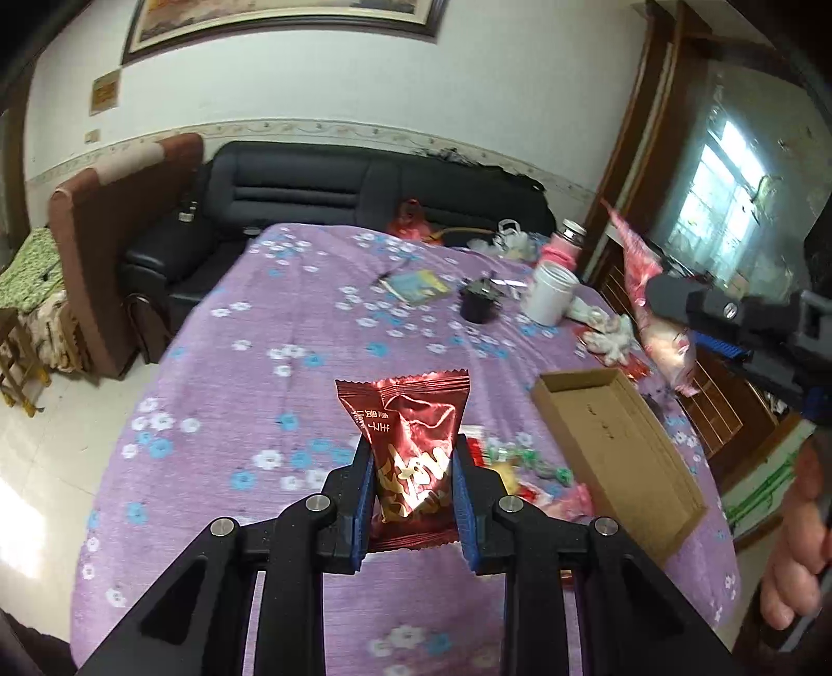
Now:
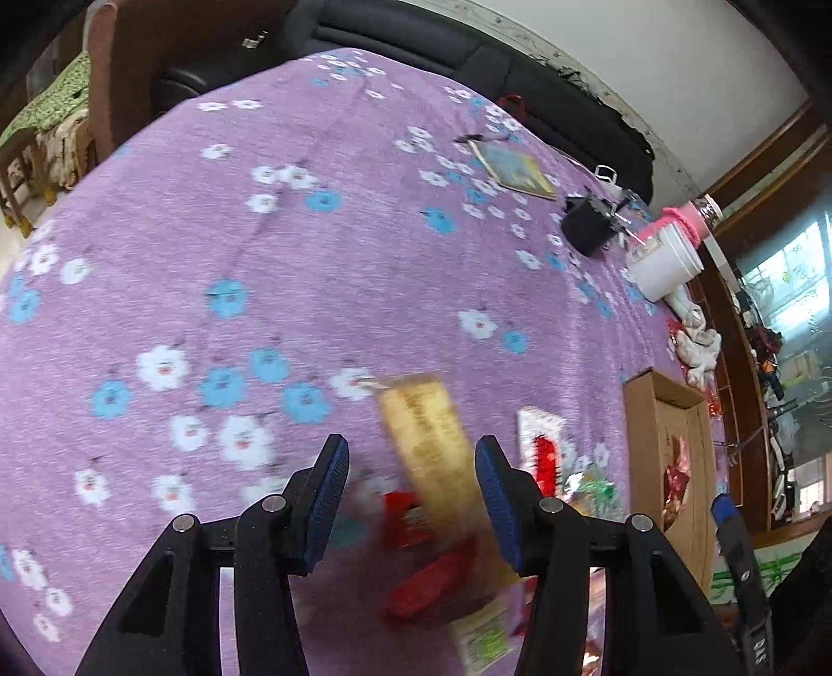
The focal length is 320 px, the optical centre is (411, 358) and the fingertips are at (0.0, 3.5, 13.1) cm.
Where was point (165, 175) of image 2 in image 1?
[221, 365]
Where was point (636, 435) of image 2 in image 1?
[549, 418]
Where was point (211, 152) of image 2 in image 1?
[239, 346]
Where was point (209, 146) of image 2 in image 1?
[235, 342]
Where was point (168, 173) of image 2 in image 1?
[222, 363]
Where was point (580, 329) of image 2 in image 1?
[483, 374]
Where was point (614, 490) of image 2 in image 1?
[537, 452]
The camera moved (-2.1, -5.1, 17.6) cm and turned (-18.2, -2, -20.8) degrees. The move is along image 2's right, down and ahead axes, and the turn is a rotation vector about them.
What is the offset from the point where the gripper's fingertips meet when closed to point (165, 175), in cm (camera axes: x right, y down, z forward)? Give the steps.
Match in image 1: (221, 365)
Lens distortion: too large to triangulate
Estimated depth ≈ 14.4 cm
Right of the camera ≈ -17.0 cm
Down from the camera ≈ -12.7 cm
From the fingertips = (right, down, depth) - fingertips = (-17.0, -12.7, 14.4) - (0.0, 3.5, 13.1) = (-17.0, -16.2, 1.3) cm
Between the fingers? no
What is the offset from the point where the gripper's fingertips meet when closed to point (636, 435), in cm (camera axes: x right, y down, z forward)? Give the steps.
Match in image 1: (549, 418)
Lens distortion: too large to triangulate
Estimated depth ≈ 22.8 cm
Right of the camera ≈ 20.1 cm
Down from the camera ≈ 6.8 cm
From the fingertips = (right, down, depth) - fingertips = (20.1, 6.8, 22.8) - (0.0, 3.5, 13.1) = (20.1, 3.3, 9.7) cm
Between the fingers? no
